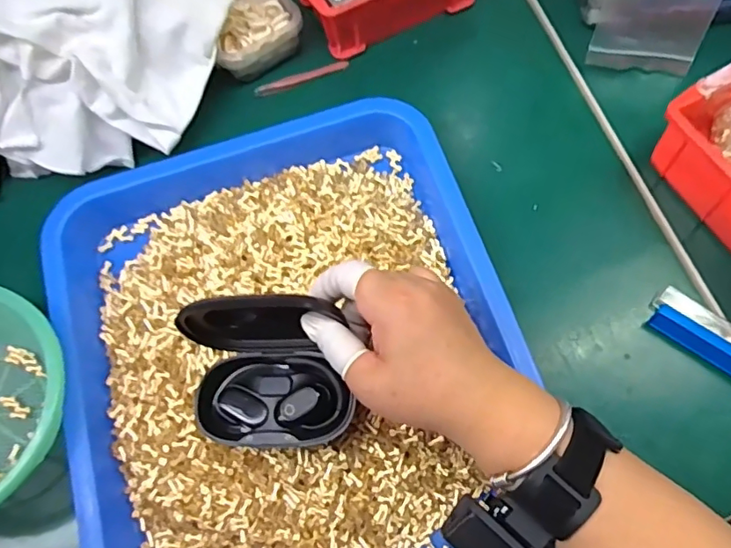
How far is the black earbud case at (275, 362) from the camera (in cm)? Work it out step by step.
Edges: (174, 322), (347, 322)
True size ≈ 10.0 cm
Apparent size = 347 − 174 = 173 px
Focal length ≈ 550 px
Depth = focal length × true size ÷ apparent size = 550 × 10.0 ÷ 173 = 31.8 cm
